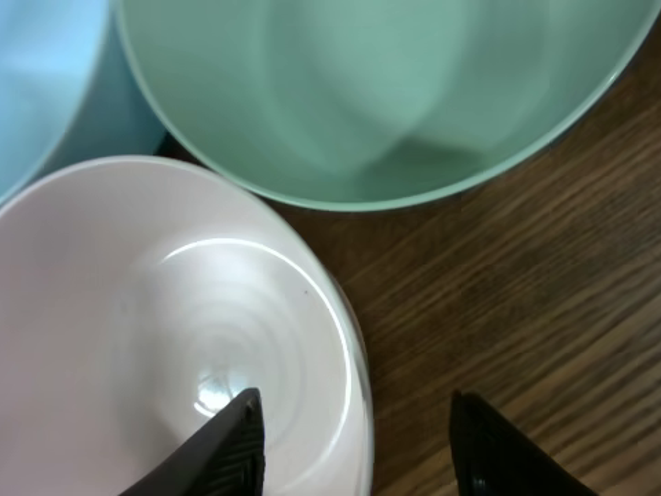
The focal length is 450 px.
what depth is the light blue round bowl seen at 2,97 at It's 18.1 cm away.
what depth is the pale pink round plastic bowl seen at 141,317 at It's 15.9 cm away.
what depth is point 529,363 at It's 12.1 cm away.
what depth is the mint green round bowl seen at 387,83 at It's 13.6 cm away.
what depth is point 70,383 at It's 15.0 cm away.
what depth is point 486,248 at It's 12.5 cm away.
